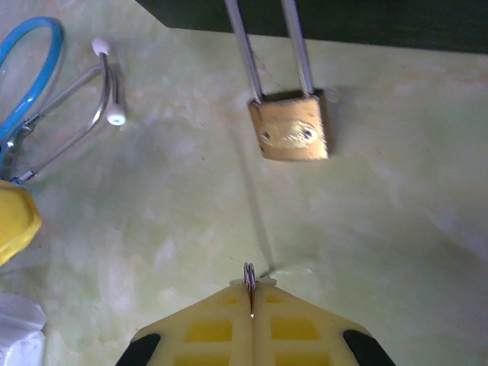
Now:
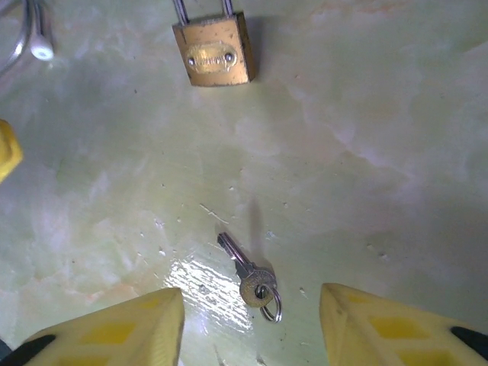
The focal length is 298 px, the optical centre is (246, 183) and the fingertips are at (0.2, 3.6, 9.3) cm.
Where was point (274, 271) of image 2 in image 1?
out of view
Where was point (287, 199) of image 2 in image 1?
[374, 289]
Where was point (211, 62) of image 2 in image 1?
[288, 138]
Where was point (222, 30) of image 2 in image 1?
[302, 109]
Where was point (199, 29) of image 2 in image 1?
[277, 108]
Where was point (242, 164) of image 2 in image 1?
[319, 244]
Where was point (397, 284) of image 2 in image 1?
out of view
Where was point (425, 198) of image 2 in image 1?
out of view
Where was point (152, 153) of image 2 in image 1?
[219, 224]
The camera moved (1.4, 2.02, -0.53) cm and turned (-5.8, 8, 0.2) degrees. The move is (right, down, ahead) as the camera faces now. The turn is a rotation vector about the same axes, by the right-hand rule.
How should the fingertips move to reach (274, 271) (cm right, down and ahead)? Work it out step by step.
Match in image 1: out of view, so can't triangulate
Depth by eye ≈ 11.8 cm
Right of the camera = (x − centre x) × depth ÷ focal length = (274 − 246) × 11.8 ÷ 298 = 1.1 cm
Down from the camera = (y − centre y) × depth ÷ focal length = (271 − 183) × 11.8 ÷ 298 = 3.5 cm
From the fingertips = (right, down, depth) − fingertips = (1.1, 3.5, 11.8) − (0.2, 3.6, 9.3) = (0.9, -0.1, 2.5) cm
Between the fingers? no
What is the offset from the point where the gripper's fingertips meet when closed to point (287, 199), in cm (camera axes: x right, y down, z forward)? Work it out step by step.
Match in image 1: (374, 289)
Lens distortion: small
With the camera's turn undone = (374, 289) rotated by (5.8, -8, -0.2) degrees = (325, 252)
Parallax in y = 252 − 199 = 53 px
Pixels from centre = 252 − 183 = 69 px
Depth = (focal length × move down − pixels from centre × move ahead) ÷ parallax = (298 × 2.02 − 69 × (-0.53)) ÷ 53 = (601.96 − (-36.57)) ÷ 53 = 638.53 ÷ 53 = 12.0 cm
Right of the camera = (x − centre x) × depth ÷ focal length = (287 − 246) × 12.0 ÷ 298 = 1.7 cm
Down from the camera = (y − centre y) × depth ÷ focal length = (199 − 183) × 12.0 ÷ 298 = 0.6 cm
From the fingertips = (right, down, depth) − fingertips = (1.7, 0.6, 12.0) − (0.2, 3.6, 9.3) = (1.5, -3.0, 2.7) cm
Between the fingers? no
